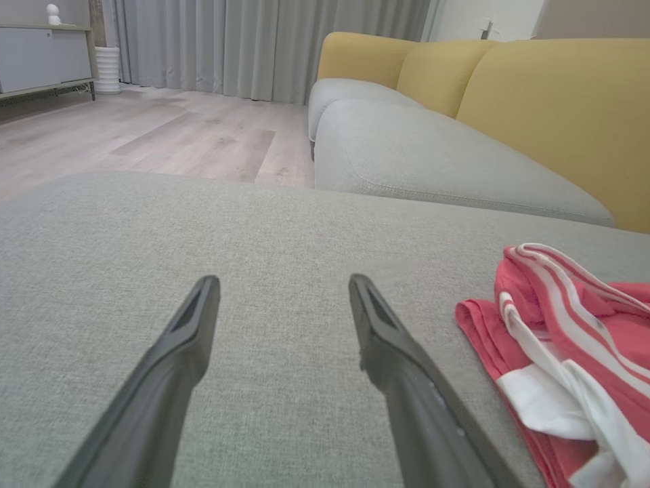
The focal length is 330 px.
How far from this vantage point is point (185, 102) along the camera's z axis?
2.861m

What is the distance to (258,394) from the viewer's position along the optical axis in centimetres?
17.0

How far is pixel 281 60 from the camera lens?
3358mm

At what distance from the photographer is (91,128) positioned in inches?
70.92

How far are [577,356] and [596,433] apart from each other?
3.8 centimetres

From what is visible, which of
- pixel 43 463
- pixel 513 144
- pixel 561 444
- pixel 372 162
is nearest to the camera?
pixel 43 463

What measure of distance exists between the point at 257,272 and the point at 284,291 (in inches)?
1.12

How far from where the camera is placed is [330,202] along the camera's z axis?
0.407 metres

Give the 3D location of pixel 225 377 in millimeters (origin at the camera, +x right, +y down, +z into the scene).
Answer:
(-55, 74, 174)

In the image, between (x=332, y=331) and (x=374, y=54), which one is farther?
(x=374, y=54)

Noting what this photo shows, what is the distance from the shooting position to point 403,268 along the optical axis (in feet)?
0.948

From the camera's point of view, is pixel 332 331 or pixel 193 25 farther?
pixel 193 25

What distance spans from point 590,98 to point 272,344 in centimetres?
107.4

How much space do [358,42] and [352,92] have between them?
977mm

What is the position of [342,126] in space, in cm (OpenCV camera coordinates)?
(4.9, -35.7, 104.4)

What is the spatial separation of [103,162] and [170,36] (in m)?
2.536

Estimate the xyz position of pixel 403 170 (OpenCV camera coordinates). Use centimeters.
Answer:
(15.2, -14.3, 68.2)

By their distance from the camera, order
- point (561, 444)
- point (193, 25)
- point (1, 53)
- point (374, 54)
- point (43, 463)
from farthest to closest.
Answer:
point (193, 25) → point (374, 54) → point (1, 53) → point (561, 444) → point (43, 463)

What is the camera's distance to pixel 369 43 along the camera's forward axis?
100.33 inches

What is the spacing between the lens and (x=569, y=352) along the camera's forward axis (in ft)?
0.601

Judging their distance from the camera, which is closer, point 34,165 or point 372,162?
point 372,162

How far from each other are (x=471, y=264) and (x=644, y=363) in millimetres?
142

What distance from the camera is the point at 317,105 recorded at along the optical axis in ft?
6.440
